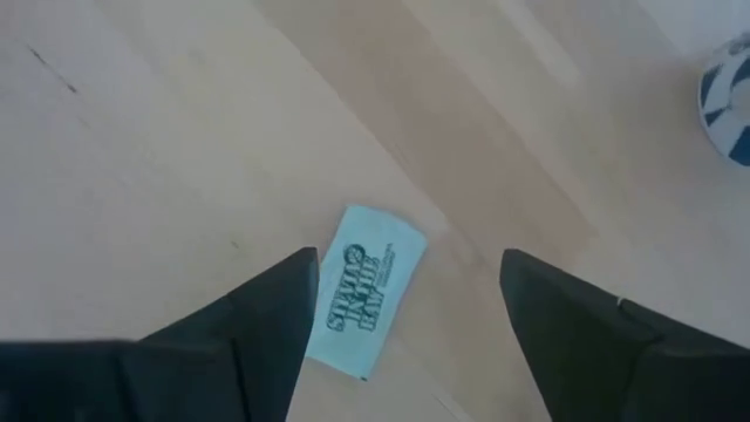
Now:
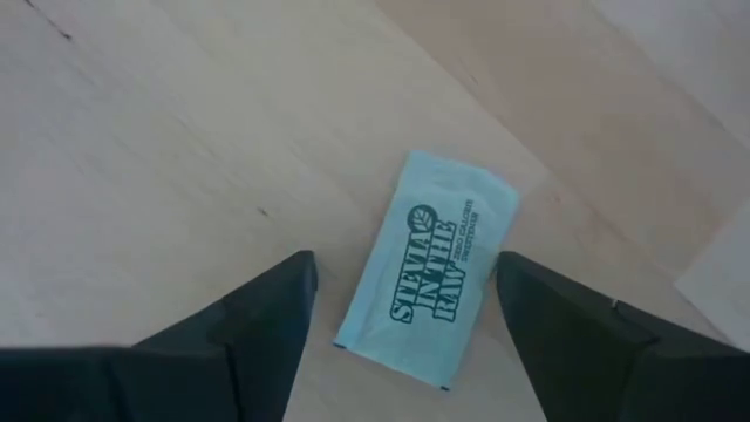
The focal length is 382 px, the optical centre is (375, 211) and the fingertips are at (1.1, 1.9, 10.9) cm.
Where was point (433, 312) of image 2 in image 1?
[359, 323]
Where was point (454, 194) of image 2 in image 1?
[379, 237]
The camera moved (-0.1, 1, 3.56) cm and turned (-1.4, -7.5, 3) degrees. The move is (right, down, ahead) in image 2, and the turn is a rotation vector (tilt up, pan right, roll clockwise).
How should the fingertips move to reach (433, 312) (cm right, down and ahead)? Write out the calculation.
Match in image 1: (359, 323)
Lens distortion: small
Without the rotation = (359, 323) rotated by (1.4, 7.5, -3) degrees = (415, 313)
Parallax in x = 415 - 433 = -18 px
Pixels from centre = 415 - 375 = 40 px
Depth = (focal length * move right - pixels from centre * move ahead) / parallax = (382 * (-0.1) - 40 * 3.56) / (-18) = (-38.2 - 142.4) / (-18) = -180.6 / (-18) = 10.0 cm
Right of the camera = (x - centre x) * depth / focal length = (433 - 375) * 10.0 / 382 = 1.5 cm
Down from the camera = (y - centre y) * depth / focal length = (312 - 211) * 10.0 / 382 = 2.6 cm
Offset = (right, down, depth) - fingertips = (1.5, 2.6, 10.0) - (1.1, 1.9, 10.9) = (0.4, 0.7, -0.9) cm
Between the fingers? yes
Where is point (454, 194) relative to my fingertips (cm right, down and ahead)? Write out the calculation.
Match in image 1: (379, 237)
Lens distortion: small
Without the rotation = (379, 237) rotated by (1.4, 7.5, -3) degrees = (430, 226)
Parallax in y = 226 - 194 = 32 px
Pixels from centre = 226 - 211 = 15 px
Depth = (focal length * move down - pixels from centre * move ahead) / parallax = (382 * 1 - 15 * 3.56) / 32 = (382 - 53.4) / 32 = 328.6 / 32 = 10.3 cm
Right of the camera = (x - centre x) * depth / focal length = (454 - 375) * 10.3 / 382 = 2.1 cm
Down from the camera = (y - centre y) * depth / focal length = (194 - 211) * 10.3 / 382 = -0.5 cm
Offset = (right, down, depth) - fingertips = (2.1, -0.5, 10.3) - (1.1, 1.9, 10.9) = (1.0, -2.4, -0.6) cm
Between the fingers? no
